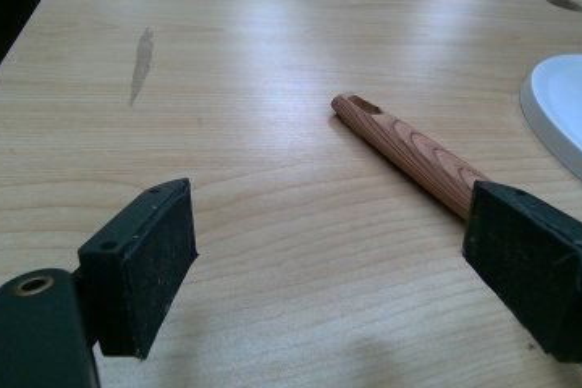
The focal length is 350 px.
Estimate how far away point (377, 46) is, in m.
0.273
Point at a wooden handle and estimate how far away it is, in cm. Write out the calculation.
Position in the image: (447, 177)
Edge pixels: (395, 164), (420, 132)
Size in the image = √((420 - 395)² + (164 - 132)²) = 41 px
Actual size ≈ 1.9 cm
Distance = focal length · actual size / size in the image = 350 · 1.9 / 41 = 16.2 cm
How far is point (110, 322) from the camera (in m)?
0.066
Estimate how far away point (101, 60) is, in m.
0.212
